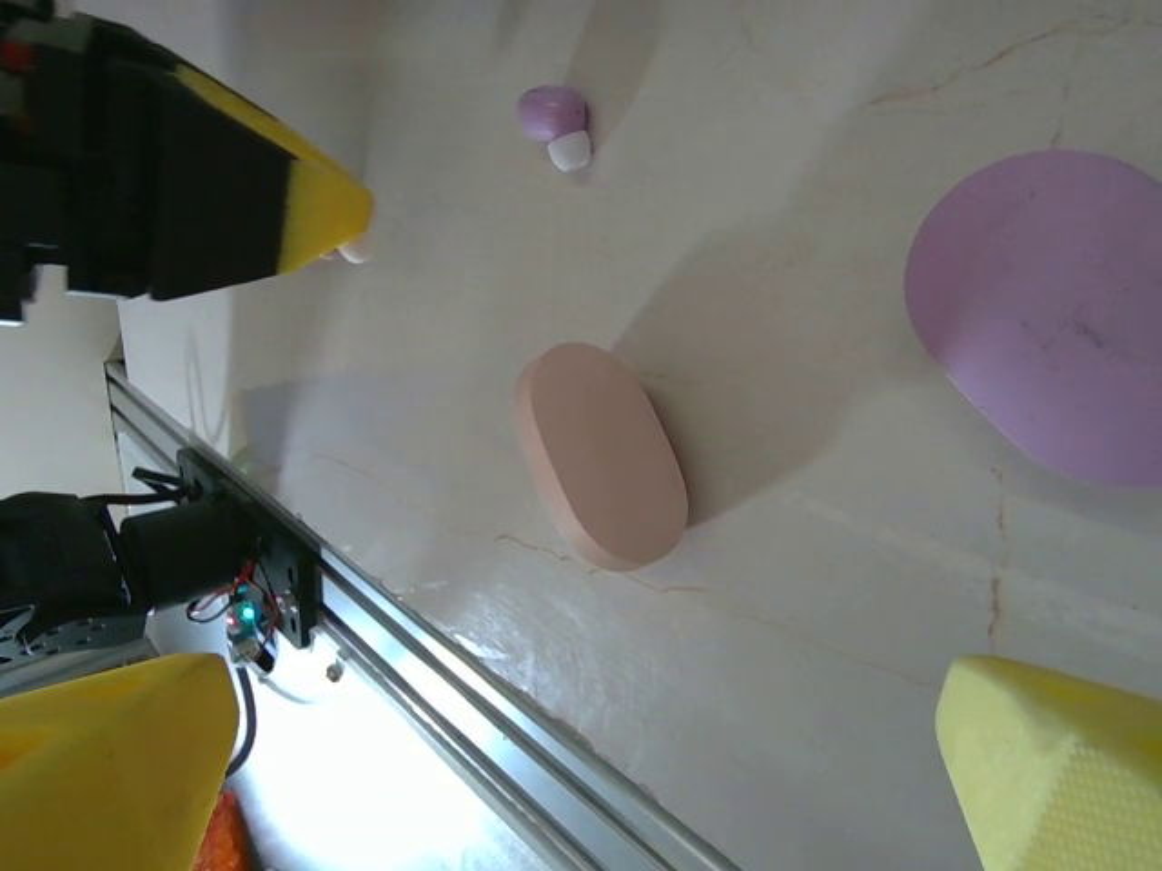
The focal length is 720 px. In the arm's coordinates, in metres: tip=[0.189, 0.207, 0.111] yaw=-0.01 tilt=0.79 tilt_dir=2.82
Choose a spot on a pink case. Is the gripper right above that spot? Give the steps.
Pink case: pixel (600, 452)
Spot straight below the gripper: (890, 505)
Offset right in the picture ≈ -0.056 m
Offset up in the picture ≈ 0.009 m
Picture right, in the arm's axes = (cos(yaw), sin(yaw)) = (cos(-0.01), sin(-0.01)) = (1.000, -0.010)
Picture up, in the arm's axes = (-sin(yaw), cos(yaw)) = (0.010, 1.000)
Move = offset right · picture right + offset up · picture up = -0.056 · (1.000, -0.010) + 0.009 · (0.010, 1.000) = (-0.056, 0.010) m
Goal = tip + move = (0.189, 0.207) + (-0.056, 0.010) = (0.133, 0.217) m
Length of the move = √((-0.056)² + 0.010²) = 0.057 m
Lined up (within 0.02 m)? 0.057 ≥ 0.02, so no
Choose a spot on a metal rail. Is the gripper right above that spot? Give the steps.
Metal rail: pixel (554, 790)
Spot straight below the gripper: (890, 505)
Offset right in the picture ≈ -0.116 m
Offset up in the picture ≈ -0.151 m
Picture right, in the arm's axes = (cos(yaw), sin(yaw)) = (cos(-0.01), sin(-0.01)) = (1.000, -0.010)
Picture up, in the arm's axes = (-sin(yaw), cos(yaw)) = (0.010, 1.000)
Move = offset right · picture right + offset up · picture up = -0.116 · (1.000, -0.010) + (-0.151) · (0.010, 1.000) = (-0.118, -0.150) m
Goal = tip + move = (0.189, 0.207) + (-0.118, -0.150) = (0.071, 0.057) m
Length of the move = √((-0.118)² + (-0.150)²) = 0.191 m
Lined up (within 0.02 m)? 0.191 ≥ 0.02, so no
